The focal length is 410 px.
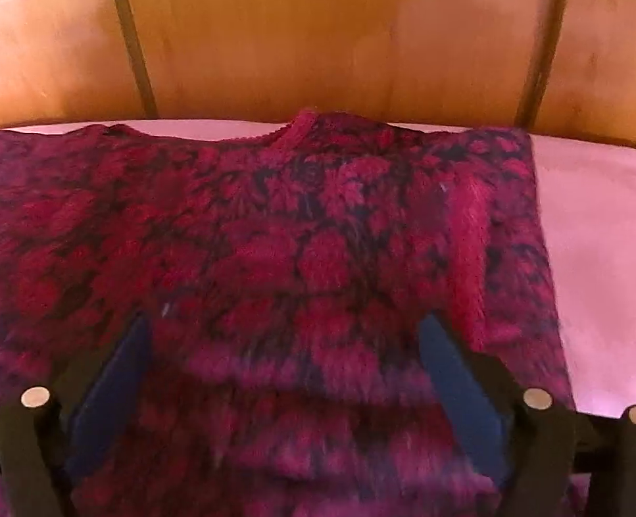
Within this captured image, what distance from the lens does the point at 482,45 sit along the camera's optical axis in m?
0.30

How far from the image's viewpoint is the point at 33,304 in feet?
0.53

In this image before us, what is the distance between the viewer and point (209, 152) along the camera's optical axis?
0.24m

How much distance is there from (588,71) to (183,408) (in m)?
0.43

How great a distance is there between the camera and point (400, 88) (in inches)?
13.21

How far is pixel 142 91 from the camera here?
0.34 meters

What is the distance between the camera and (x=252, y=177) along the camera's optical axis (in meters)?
0.22

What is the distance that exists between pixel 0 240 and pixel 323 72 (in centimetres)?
28.3

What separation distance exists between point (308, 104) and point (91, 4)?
222 millimetres

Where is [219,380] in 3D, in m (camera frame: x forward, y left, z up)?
(0.146, 0.036, -0.047)

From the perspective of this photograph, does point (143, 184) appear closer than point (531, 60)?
Yes

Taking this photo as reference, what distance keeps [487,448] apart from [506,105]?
35.5 cm

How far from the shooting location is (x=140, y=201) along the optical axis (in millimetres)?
211

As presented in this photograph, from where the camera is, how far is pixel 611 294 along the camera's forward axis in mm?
185

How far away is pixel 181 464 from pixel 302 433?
0.145ft

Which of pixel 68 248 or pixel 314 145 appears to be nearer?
pixel 68 248

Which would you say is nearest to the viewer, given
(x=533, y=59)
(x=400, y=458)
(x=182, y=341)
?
(x=400, y=458)

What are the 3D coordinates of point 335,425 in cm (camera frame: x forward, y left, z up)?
(13.5, -0.7, -5.9)

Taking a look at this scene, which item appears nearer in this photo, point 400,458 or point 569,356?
point 400,458

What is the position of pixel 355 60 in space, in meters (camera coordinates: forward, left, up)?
(0.317, -0.034, 0.167)

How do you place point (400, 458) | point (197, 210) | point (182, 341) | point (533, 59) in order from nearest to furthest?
point (400, 458) → point (182, 341) → point (197, 210) → point (533, 59)

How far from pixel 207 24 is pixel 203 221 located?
19.9 centimetres

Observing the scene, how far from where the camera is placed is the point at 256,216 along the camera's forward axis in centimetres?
20.3
